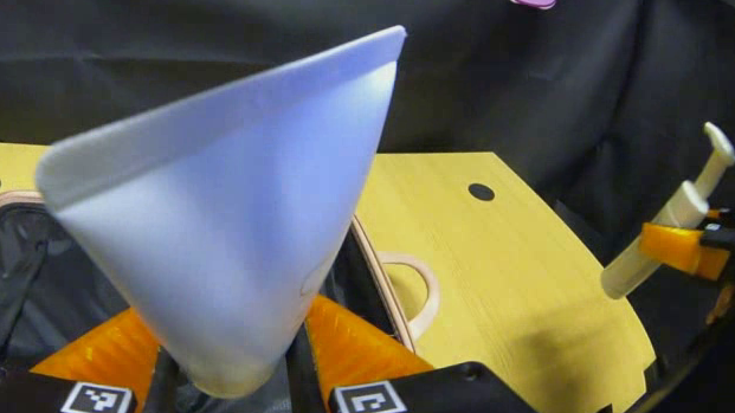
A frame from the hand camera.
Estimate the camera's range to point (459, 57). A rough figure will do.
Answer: 60 centimetres
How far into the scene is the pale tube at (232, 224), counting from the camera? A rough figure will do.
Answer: 6 centimetres
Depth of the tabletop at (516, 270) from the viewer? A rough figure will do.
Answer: 52 centimetres
